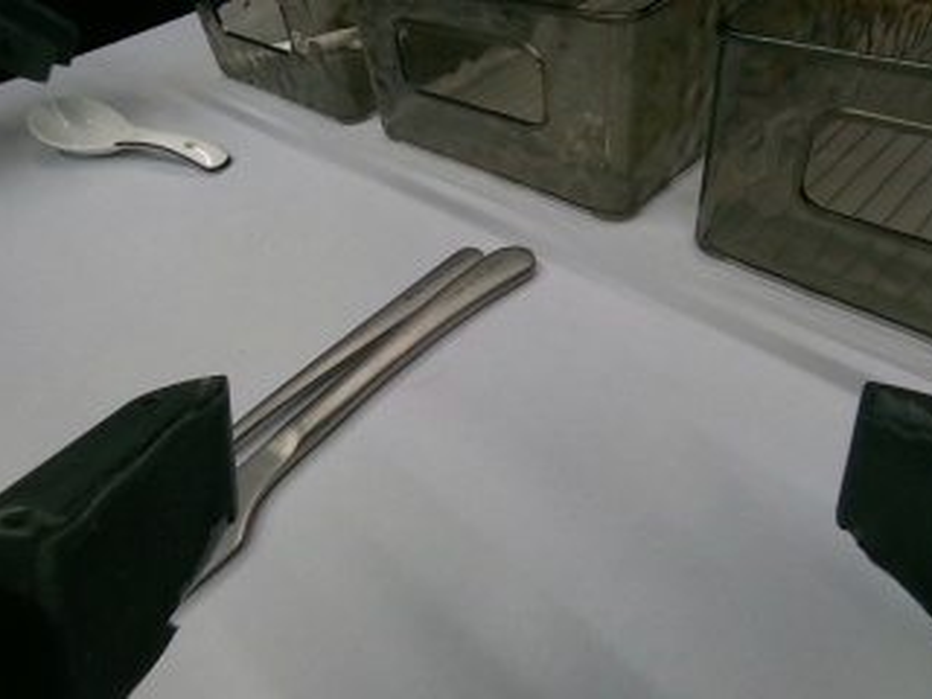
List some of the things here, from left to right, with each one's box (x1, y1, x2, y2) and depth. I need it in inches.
1. white spoon: [29, 99, 230, 172]; 14.9 in
2. transparent gray plastic bin: [195, 0, 376, 122]; 12.8 in
3. transparent gray plastic bin: [361, 0, 719, 218]; 8.6 in

